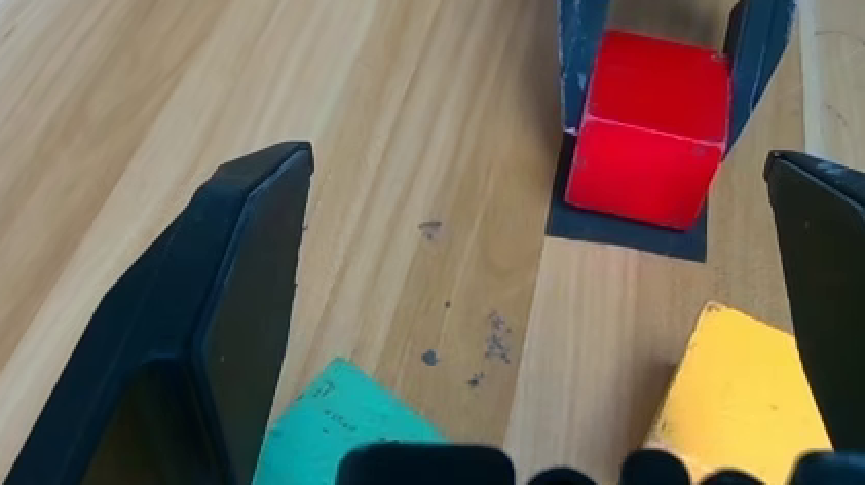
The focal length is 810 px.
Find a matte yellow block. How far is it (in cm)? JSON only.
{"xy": [740, 412], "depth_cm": 17.8}
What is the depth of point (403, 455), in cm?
6.3
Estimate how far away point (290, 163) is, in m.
0.110
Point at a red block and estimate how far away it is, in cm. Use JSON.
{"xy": [654, 130], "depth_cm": 22.7}
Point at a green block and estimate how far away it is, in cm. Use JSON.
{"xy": [344, 414], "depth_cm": 17.6}
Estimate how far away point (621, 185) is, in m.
0.245
